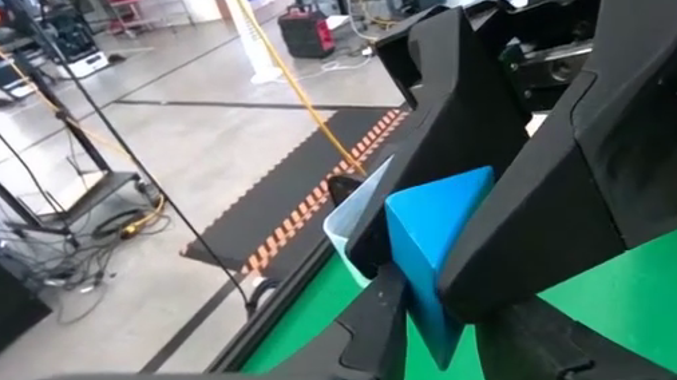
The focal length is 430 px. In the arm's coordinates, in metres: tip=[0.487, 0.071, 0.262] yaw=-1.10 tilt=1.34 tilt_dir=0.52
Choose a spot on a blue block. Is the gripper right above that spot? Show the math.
Blue block: pixel (434, 245)
Spot straight below the gripper: (438, 292)
Offset right in the image: about 0.003 m
Offset up in the image: about -0.010 m (as if seen from straight overhead; perspective puts the point's pixel above the landing spot)
Image right, in the arm's axes = (cos(yaw), sin(yaw)) = (cos(-1.10), sin(-1.10)) = (0.454, -0.891)
Image up, in the arm's axes = (-sin(yaw), cos(yaw)) = (0.891, 0.454)
Move = offset right * image right + offset up * image up = 0.003 * (0.454, -0.891) + (-0.010) * (0.891, 0.454) = (-0.008, -0.007) m
Target = tip + move = (0.487, 0.071) + (-0.008, -0.007) = (0.479, 0.064) m
Length of the move = sqrt((-0.008)^2 + (-0.007)^2) = 0.011 m
Lined up (within 0.02 m)? 0.011 < 0.02, so yes
